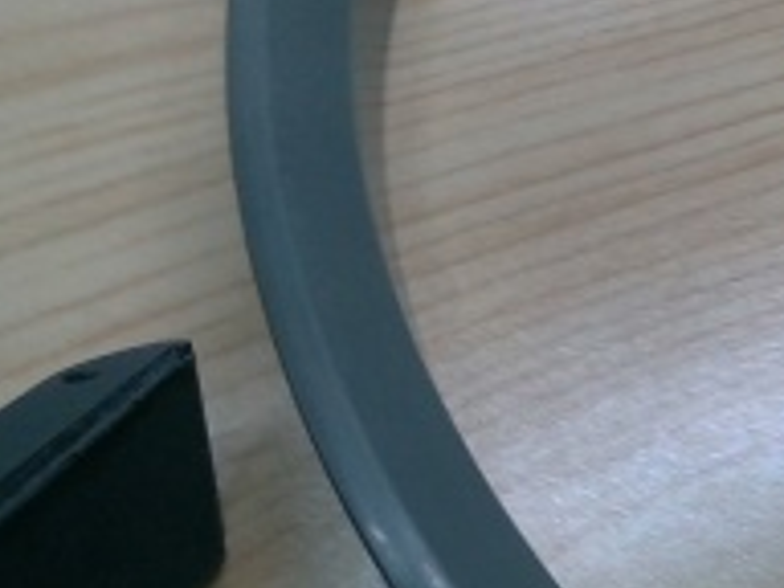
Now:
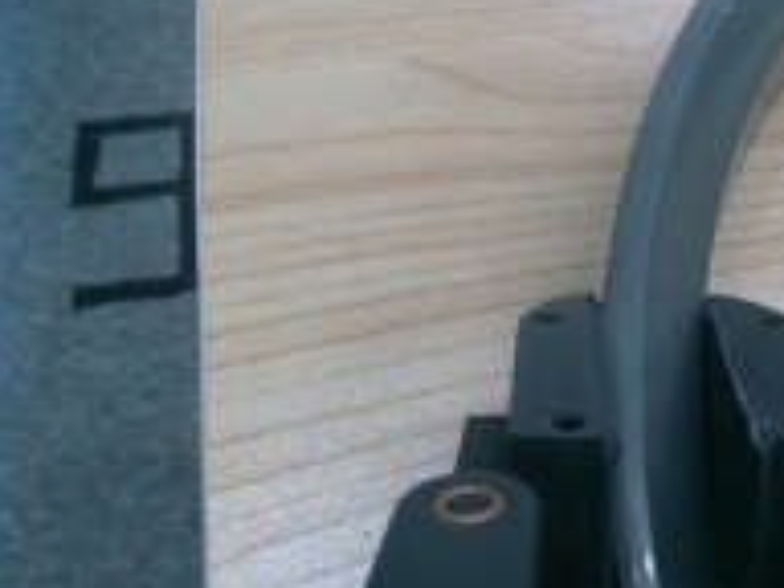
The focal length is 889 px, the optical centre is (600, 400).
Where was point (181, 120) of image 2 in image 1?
hidden
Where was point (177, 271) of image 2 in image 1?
hidden
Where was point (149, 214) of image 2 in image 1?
hidden
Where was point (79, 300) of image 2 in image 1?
out of view
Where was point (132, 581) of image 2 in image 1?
out of view
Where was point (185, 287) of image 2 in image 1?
hidden
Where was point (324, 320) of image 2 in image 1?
[45, 214]
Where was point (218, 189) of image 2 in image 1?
out of view
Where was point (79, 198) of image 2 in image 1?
out of view
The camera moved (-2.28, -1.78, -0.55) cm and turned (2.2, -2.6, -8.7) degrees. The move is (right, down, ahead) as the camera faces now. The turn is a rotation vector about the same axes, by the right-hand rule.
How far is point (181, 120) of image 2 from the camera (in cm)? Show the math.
Match in image 1: hidden, so can't triangulate
Estimated depth ≈ 89.2 cm
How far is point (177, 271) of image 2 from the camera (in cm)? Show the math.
Match in image 1: hidden, so can't triangulate
Estimated depth ≈ 82.5 cm
